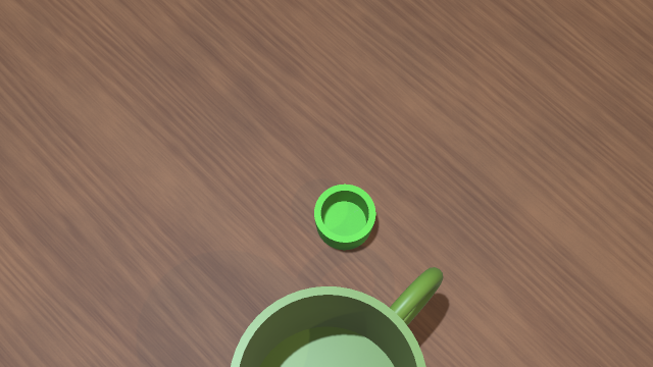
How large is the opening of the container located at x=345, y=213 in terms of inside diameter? 3 centimetres
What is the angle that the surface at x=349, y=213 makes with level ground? 0°
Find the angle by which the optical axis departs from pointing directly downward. 21°
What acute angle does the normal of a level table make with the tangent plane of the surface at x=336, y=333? 89°
